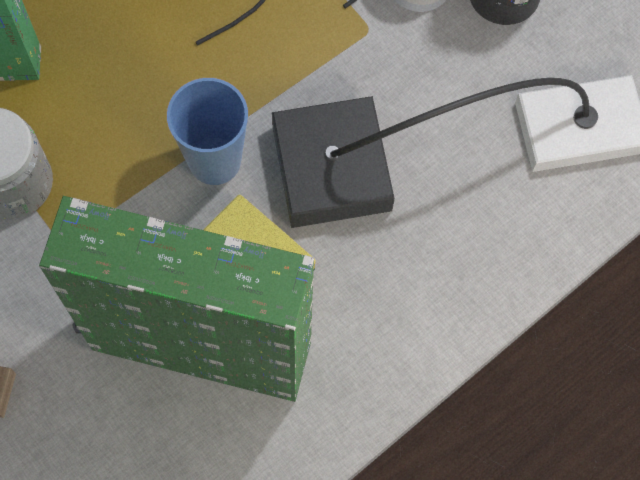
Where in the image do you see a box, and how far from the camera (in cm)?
(183,297), 97.8 cm

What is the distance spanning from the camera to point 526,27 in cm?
135.7

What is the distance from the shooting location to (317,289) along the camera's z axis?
4.141ft

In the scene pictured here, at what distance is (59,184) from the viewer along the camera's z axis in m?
1.292

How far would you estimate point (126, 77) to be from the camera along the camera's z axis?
1.331 m

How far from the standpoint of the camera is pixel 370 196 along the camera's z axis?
1251 millimetres

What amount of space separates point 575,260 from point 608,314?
0.870 metres

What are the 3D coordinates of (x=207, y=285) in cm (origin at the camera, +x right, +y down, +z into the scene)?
(-8.5, 3.4, 98.1)

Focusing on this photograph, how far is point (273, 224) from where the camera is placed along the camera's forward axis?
4.114 feet

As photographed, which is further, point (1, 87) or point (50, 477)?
point (1, 87)

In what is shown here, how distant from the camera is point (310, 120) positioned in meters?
1.276

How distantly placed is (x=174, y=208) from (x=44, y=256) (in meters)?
0.310

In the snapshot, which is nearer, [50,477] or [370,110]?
[50,477]

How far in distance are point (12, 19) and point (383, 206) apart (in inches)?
15.44

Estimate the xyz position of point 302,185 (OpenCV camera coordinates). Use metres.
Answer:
(-0.017, -0.053, 1.254)

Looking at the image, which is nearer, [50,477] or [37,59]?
[50,477]

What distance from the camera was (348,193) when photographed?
1252mm

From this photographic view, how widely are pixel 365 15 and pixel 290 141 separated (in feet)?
0.597
